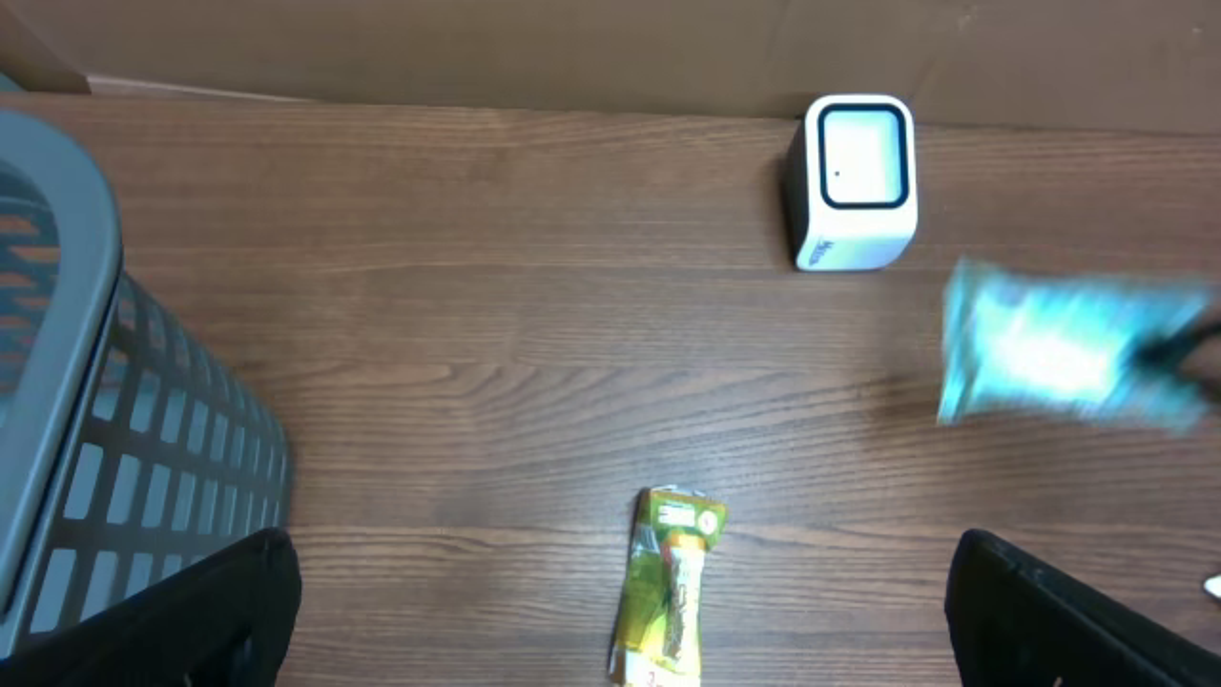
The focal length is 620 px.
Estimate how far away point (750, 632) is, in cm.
43.1
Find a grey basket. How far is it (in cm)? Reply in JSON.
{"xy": [145, 464], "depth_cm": 25.9}
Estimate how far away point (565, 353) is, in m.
0.496
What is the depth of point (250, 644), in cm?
7.5
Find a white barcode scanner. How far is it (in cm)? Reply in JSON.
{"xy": [849, 170], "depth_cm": 48.6}
